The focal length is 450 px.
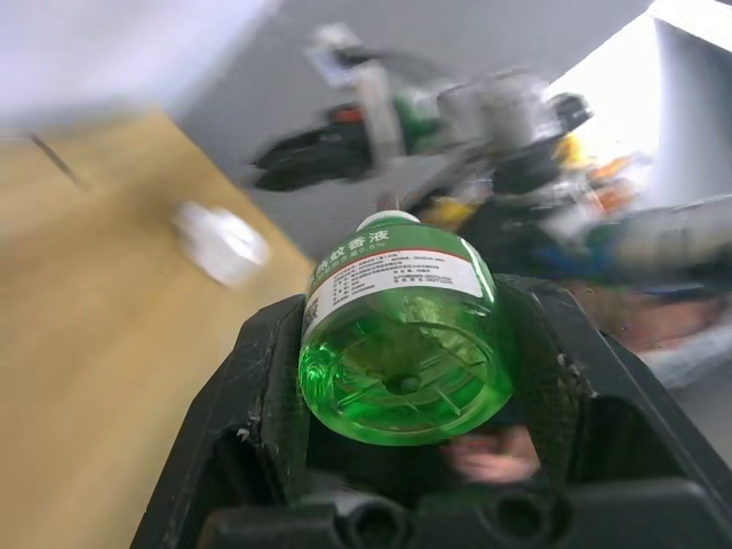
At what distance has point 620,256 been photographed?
349mm

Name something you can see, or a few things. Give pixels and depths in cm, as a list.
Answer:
- bottle (400, 344): 8.4 cm

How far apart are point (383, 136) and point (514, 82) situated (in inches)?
4.34

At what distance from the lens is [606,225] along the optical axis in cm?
36.4

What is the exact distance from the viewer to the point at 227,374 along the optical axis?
7.1cm

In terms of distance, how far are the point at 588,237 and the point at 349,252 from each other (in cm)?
33.2

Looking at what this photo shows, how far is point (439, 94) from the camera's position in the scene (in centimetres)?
38.0

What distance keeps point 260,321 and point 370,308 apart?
0.91 inches

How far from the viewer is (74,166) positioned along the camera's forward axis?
1.249ft

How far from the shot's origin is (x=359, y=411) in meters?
0.095

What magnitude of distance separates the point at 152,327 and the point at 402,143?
24.9 centimetres

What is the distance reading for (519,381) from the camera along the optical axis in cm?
8.6

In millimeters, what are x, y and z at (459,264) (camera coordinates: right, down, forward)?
(18, -2, 89)

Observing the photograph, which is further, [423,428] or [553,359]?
[423,428]

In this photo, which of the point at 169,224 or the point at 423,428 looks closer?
the point at 423,428

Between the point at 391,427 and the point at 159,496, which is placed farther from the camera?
the point at 391,427

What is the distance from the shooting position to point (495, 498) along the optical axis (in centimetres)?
5.6

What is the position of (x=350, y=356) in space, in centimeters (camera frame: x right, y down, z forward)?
(-0.3, 1.5, 8.5)
